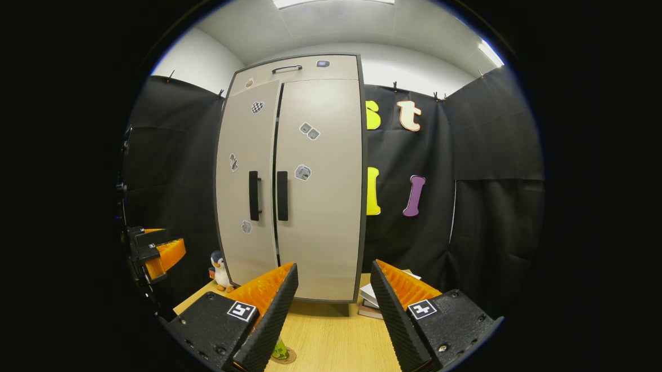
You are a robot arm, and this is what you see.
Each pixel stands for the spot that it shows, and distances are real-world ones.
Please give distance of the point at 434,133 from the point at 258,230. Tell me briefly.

Around 1.354 m, point to point.

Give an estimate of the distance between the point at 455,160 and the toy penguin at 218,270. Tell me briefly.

Looks like 1.801 m.

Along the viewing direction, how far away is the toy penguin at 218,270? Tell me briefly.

0.597 m, roughly.

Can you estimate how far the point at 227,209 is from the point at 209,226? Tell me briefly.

Around 0.801 m.

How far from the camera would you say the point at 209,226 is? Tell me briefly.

0.994 m, roughly.

